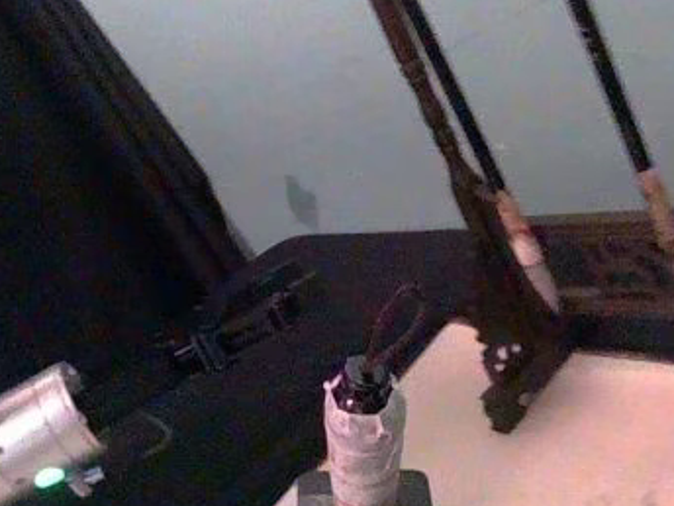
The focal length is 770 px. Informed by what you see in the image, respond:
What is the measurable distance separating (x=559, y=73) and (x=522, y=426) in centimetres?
25.3

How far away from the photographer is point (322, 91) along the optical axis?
75.1 cm

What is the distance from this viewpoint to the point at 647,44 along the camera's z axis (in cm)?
48.3

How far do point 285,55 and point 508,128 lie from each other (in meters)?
0.26

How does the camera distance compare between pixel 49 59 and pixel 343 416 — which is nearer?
pixel 343 416

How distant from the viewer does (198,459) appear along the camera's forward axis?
606 mm

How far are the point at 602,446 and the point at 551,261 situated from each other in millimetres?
98

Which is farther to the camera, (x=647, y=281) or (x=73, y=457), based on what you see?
(x=73, y=457)

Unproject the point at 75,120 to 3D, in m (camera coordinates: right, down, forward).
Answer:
(-0.336, -0.170, 0.986)

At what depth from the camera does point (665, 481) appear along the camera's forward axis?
35.6cm

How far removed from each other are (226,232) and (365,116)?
16.21 inches

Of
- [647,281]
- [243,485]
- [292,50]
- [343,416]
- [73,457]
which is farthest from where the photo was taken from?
[292,50]

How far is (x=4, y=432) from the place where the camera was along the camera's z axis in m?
0.40

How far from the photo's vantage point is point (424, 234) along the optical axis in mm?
756

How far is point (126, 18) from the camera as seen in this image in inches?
36.57

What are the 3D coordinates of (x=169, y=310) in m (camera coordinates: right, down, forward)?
(-0.228, 0.079, 1.048)

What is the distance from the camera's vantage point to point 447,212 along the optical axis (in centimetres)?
73.0

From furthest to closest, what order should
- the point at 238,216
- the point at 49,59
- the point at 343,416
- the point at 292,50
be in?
the point at 238,216
the point at 49,59
the point at 292,50
the point at 343,416

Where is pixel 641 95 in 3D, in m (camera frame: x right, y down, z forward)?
(0.200, -0.104, 0.508)

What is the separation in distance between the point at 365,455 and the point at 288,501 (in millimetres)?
389

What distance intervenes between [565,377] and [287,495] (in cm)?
19.3

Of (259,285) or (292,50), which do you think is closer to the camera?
(259,285)

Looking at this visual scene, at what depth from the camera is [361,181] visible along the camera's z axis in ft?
2.63
